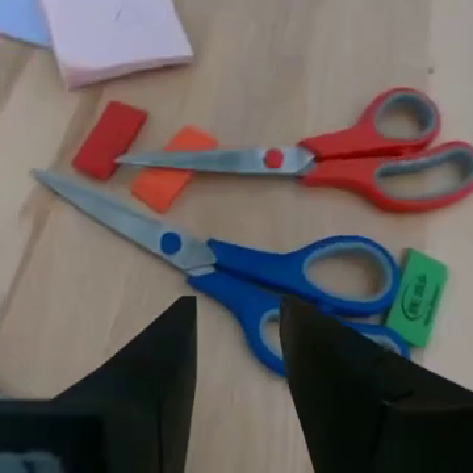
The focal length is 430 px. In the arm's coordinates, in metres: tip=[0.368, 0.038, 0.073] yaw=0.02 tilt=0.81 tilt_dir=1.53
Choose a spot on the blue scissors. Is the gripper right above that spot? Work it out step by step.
Blue scissors: pixel (227, 268)
Going straight down, the gripper lands at: (209, 364)
Gap right in the image: about 0.008 m
Gap up in the image: about 0.042 m
Image right, in the arm's axes = (cos(yaw), sin(yaw)) = (cos(0.02), sin(0.02)) = (1.000, 0.020)
Image up, in the arm's axes = (-sin(yaw), cos(yaw)) = (-0.020, 1.000)
Move = gap right * image right + gap up * image up = 0.008 * (1.000, 0.020) + 0.042 * (-0.020, 1.000) = (0.007, 0.042) m
New position = tip + move = (0.368, 0.038) + (0.007, 0.042) = (0.375, 0.080) m
Length of the move = sqrt(0.007^2 + 0.042^2) = 0.043 m
Lined up (within 0.02 m)? 0.043 >= 0.02, so no
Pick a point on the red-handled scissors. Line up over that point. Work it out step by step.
Red-handled scissors: pixel (347, 158)
Going straight down, the gripper lands at: (209, 364)
Gap right in the image: about 0.073 m
Gap up in the image: about 0.107 m
Image right, in the arm's axes = (cos(yaw), sin(yaw)) = (cos(0.02), sin(0.02)) = (1.000, 0.020)
Image up, in the arm's axes = (-sin(yaw), cos(yaw)) = (-0.020, 1.000)
Move = gap right * image right + gap up * image up = 0.073 * (1.000, 0.020) + 0.107 * (-0.020, 1.000) = (0.071, 0.108) m
New position = tip + move = (0.368, 0.038) + (0.071, 0.108) = (0.439, 0.146) m
Length of the move = sqrt(0.071^2 + 0.108^2) = 0.129 m
Lined up before moving (within 0.02 m)? 0.129 >= 0.02, so no
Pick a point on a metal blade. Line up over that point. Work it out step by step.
Metal blade: pixel (234, 162)
Going straight down, the gripper lands at: (209, 364)
Gap right in the image: about 0.012 m
Gap up in the image: about 0.099 m
Image right, in the arm's axes = (cos(yaw), sin(yaw)) = (cos(0.02), sin(0.02)) = (1.000, 0.020)
Image up, in the arm's axes = (-sin(yaw), cos(yaw)) = (-0.020, 1.000)
Move = gap right * image right + gap up * image up = 0.012 * (1.000, 0.020) + 0.099 * (-0.020, 1.000) = (0.010, 0.099) m
New position = tip + move = (0.368, 0.038) + (0.010, 0.099) = (0.378, 0.137) m
Length of the move = sqrt(0.010^2 + 0.099^2) = 0.100 m
Lined up before moving (within 0.02 m)? 0.100 >= 0.02, so no
